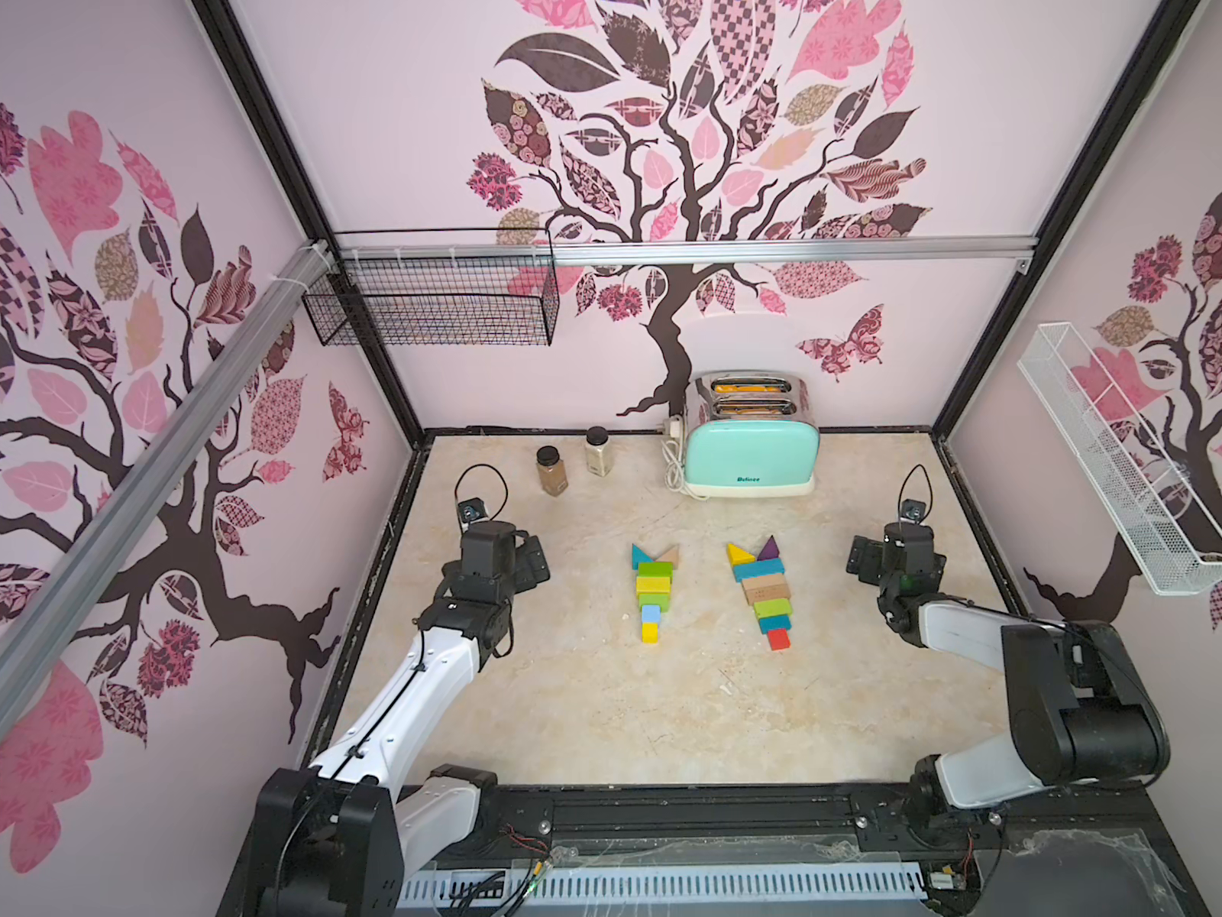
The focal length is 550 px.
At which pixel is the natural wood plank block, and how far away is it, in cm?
(755, 591), 97.4 cm
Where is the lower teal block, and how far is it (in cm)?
(768, 623), 94.3 cm
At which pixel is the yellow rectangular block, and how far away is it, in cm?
(644, 586), 96.8 cm
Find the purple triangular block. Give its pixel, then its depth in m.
(769, 552), 1.011 m
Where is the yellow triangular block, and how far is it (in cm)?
(735, 555), 100.8 cm
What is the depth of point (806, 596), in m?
0.983
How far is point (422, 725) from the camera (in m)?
0.495
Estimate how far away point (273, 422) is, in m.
0.822
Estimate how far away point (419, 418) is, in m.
1.245
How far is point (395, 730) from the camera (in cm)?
46.5
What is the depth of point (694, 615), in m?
0.961
